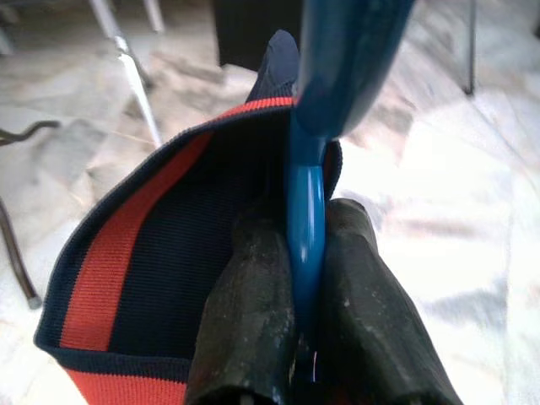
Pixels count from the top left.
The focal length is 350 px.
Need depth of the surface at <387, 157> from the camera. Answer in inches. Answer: 41.3 in
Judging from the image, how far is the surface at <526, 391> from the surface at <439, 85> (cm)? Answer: 97.6 cm
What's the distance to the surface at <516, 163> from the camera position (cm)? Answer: 104.0 cm
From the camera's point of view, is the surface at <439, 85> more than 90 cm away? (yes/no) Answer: yes
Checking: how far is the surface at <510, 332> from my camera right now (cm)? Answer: 77.1 cm
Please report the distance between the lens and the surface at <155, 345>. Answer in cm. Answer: 9.6 cm
